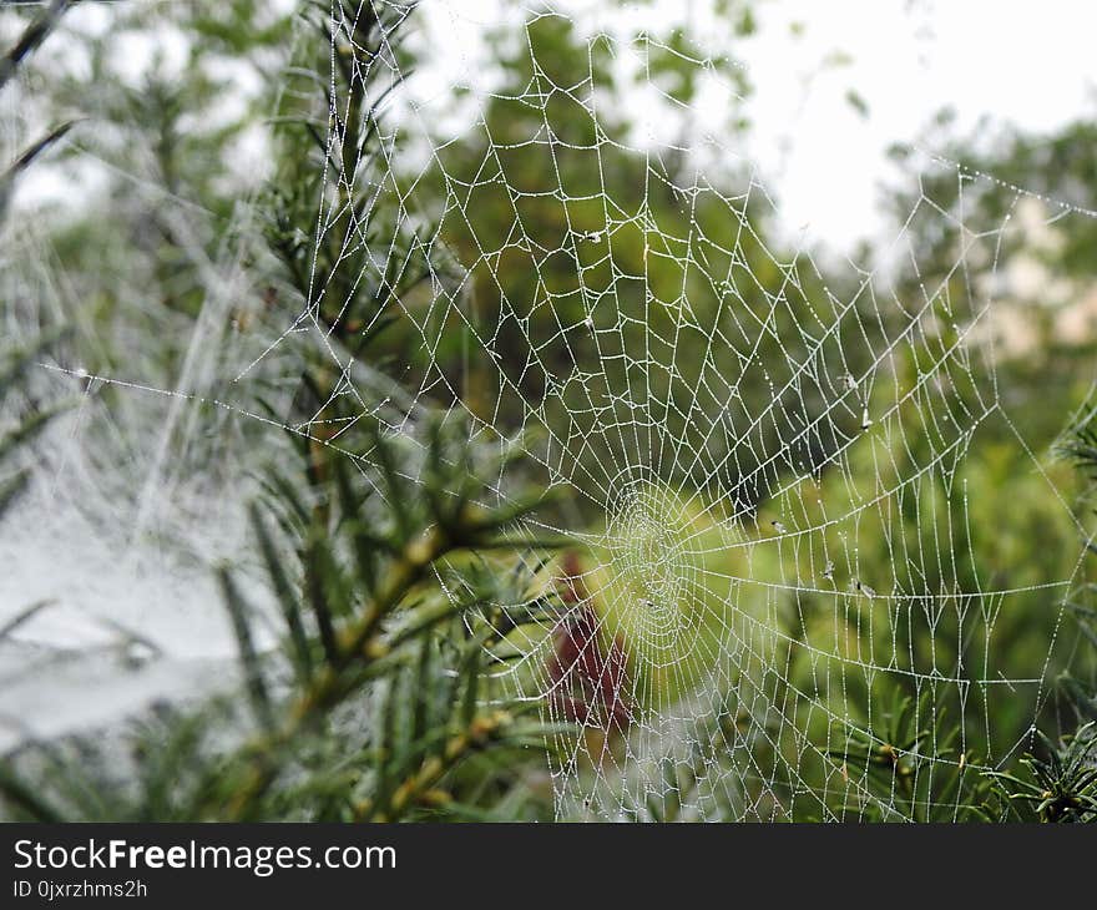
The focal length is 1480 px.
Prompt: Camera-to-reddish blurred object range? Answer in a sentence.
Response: The reddish blurred object has a depth from the camera of 71.4cm.

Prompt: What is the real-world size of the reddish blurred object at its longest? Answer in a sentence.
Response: In the real world, the longest dimension of the reddish blurred object is about 8.5cm.

